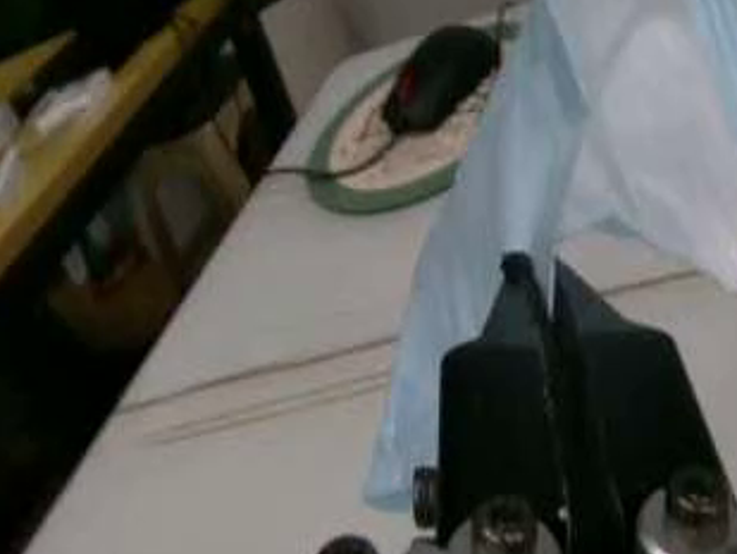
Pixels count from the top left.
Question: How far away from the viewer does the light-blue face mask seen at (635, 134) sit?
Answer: approx. 0.138 m

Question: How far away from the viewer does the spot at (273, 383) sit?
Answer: approx. 0.481 m

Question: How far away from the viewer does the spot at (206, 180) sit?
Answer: approx. 2.008 m

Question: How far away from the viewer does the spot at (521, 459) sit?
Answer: approx. 0.097 m

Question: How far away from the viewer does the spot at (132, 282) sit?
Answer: approx. 2.121 m

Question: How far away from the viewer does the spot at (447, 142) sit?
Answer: approx. 0.580 m

